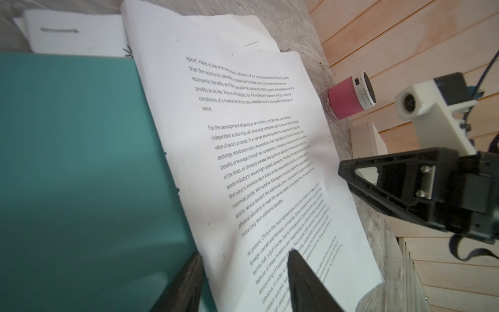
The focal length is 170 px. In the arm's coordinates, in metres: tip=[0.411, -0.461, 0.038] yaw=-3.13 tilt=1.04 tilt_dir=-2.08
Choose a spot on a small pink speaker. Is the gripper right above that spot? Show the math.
Small pink speaker: at (348, 99)
Where the gripper would land: (222, 258)
Gap right in the image ≈ 0.228 m
Gap up in the image ≈ 0.214 m
Image right, in the arm's axes = (cos(yaw), sin(yaw)) = (cos(-3.13), sin(-3.13)) = (-1.000, -0.012)
Image up, in the arm's axes = (-sin(yaw), cos(yaw)) = (0.012, -1.000)
Move = gap right × image right + gap up × image up = 0.228 × (-1.000, -0.012) + 0.214 × (0.012, -1.000) = (-0.225, -0.217) m
New position = tip + move = (0.411, -0.461) + (-0.225, -0.217) = (0.186, -0.678) m
Length of the move = √((-0.225)² + (-0.217)²) = 0.313 m
Lined up (within 0.02 m)? 0.313 ≥ 0.02, so no
